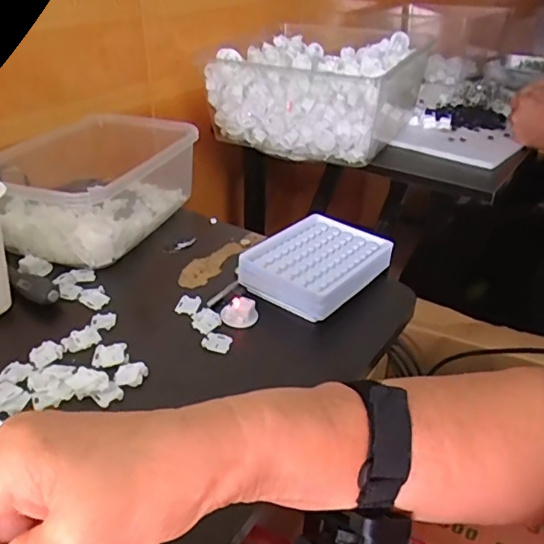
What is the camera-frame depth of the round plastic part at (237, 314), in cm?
47.4
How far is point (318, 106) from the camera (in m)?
0.783
